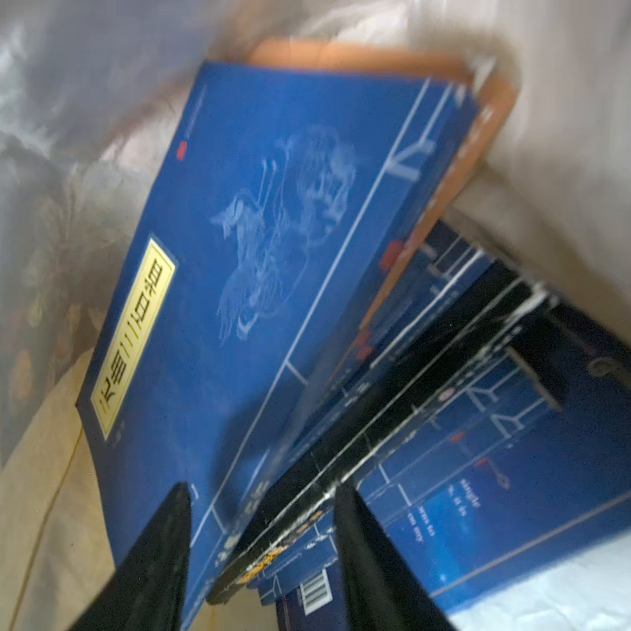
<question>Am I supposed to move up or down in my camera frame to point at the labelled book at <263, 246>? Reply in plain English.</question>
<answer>The gripper should go up.</answer>
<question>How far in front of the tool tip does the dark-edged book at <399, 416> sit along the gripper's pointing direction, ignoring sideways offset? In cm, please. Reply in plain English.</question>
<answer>4.0 centimetres from the fingertips.</answer>
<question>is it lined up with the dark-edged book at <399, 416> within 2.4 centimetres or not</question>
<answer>No.</answer>
